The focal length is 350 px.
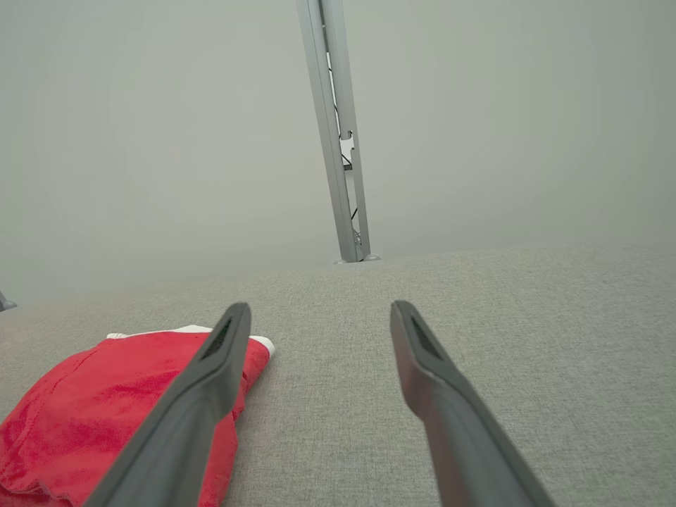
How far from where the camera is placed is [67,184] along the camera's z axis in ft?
2.396

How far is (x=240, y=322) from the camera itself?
95mm

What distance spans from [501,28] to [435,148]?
20.1 centimetres

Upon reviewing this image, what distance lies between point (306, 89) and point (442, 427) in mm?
664

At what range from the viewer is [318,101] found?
0.650 meters

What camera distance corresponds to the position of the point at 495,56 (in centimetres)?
60.6

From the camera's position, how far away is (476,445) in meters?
0.062

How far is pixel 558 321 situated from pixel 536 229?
495mm

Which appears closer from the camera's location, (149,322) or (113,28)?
(149,322)

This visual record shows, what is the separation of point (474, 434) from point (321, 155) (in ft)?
2.173

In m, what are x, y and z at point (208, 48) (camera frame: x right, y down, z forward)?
(-0.230, -0.360, 0.621)

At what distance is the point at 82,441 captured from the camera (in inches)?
7.14

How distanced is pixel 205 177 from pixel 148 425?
2.355ft

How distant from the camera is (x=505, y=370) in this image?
9.60 inches

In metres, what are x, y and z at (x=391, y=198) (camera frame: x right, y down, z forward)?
(0.106, -0.109, 0.715)

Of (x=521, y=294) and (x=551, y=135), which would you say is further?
(x=551, y=135)

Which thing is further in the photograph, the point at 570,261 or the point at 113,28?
the point at 113,28

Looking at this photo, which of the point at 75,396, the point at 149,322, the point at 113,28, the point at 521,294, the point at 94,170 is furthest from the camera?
the point at 94,170

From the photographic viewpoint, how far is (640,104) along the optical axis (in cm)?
61.6

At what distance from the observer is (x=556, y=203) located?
0.696 m

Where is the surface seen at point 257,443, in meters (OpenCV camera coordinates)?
(-0.052, 0.124, 0.212)

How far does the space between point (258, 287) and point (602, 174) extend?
2.160 feet

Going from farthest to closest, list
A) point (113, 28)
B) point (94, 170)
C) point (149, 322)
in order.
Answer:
point (94, 170) > point (113, 28) > point (149, 322)
